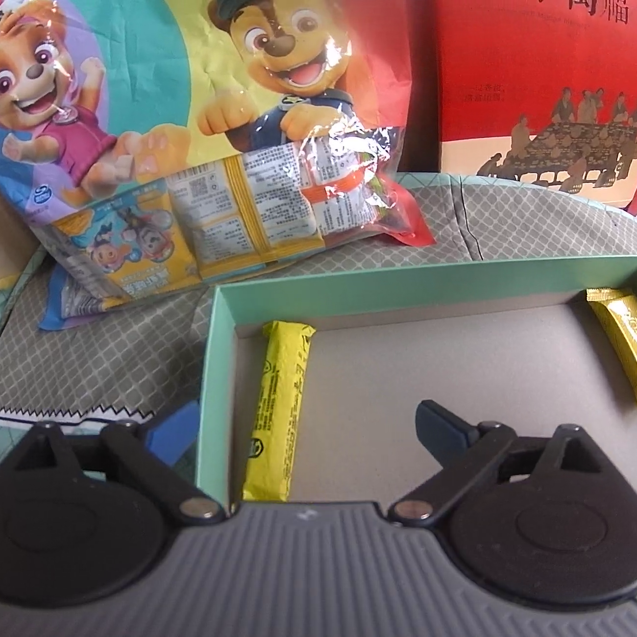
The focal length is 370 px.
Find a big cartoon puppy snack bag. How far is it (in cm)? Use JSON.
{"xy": [112, 118], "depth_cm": 20.5}
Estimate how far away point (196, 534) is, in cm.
5.2
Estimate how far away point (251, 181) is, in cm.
24.2
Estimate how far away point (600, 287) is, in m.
0.242
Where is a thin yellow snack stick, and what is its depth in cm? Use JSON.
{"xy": [273, 443], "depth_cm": 19.6}
